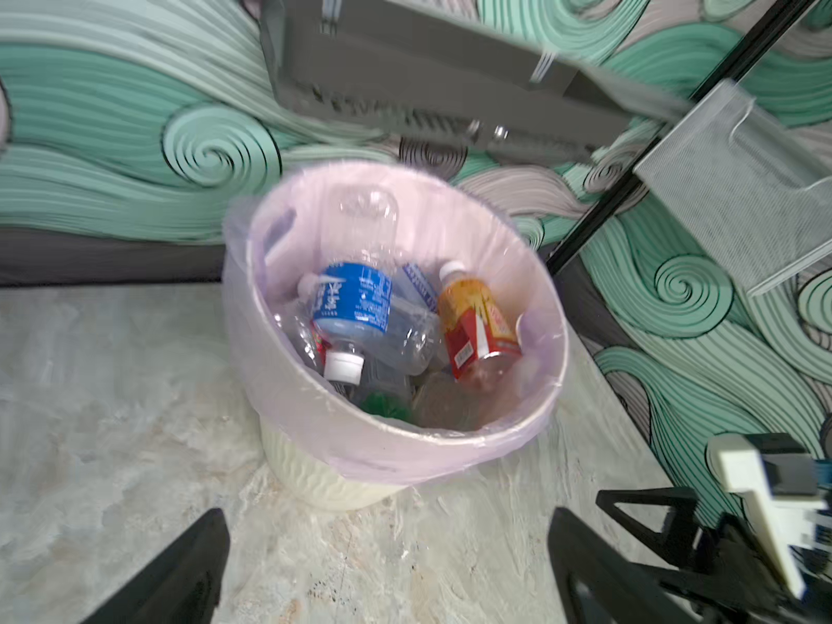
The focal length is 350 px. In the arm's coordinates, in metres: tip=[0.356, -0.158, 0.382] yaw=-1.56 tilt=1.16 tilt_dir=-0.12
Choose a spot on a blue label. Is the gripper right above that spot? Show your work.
Blue label: pixel (354, 298)
Going straight down, the gripper lands at: (283, 599)
Error right in the image ≈ 0.008 m
Error up in the image ≈ 0.178 m
Image right, in the arm's axes = (cos(yaw), sin(yaw)) = (cos(-1.56), sin(-1.56)) = (0.011, -1.000)
Image up, in the arm's axes = (-sin(yaw), cos(yaw)) = (1.000, 0.011)
Move = error right × image right + error up × image up = 0.008 × (0.011, -1.000) + 0.178 × (1.000, 0.011) = (0.178, -0.006) m
Goal = tip + move = (0.356, -0.158) + (0.178, -0.006) = (0.534, -0.164) m
Length of the move = √(0.178² + (-0.006)²) = 0.178 m
Lined up (within 0.02 m)? 0.178 ≥ 0.02, so no
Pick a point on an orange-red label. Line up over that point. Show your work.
Orange-red label: pixel (477, 329)
Going straight down, the gripper lands at: (283, 599)
Error right in the image ≈ 0.125 m
Error up in the image ≈ 0.178 m
Image right, in the arm's axes = (cos(yaw), sin(yaw)) = (cos(-1.56), sin(-1.56)) = (0.011, -1.000)
Image up, in the arm's axes = (-sin(yaw), cos(yaw)) = (1.000, 0.011)
Move = error right × image right + error up × image up = 0.125 × (0.011, -1.000) + 0.178 × (1.000, 0.011) = (0.179, -0.123) m
Goal = tip + move = (0.356, -0.158) + (0.179, -0.123) = (0.535, -0.281) m
Length of the move = √(0.179² + (-0.123)²) = 0.217 m
Lined up to begin with (within 0.02 m)? 0.217 ≥ 0.02, so no
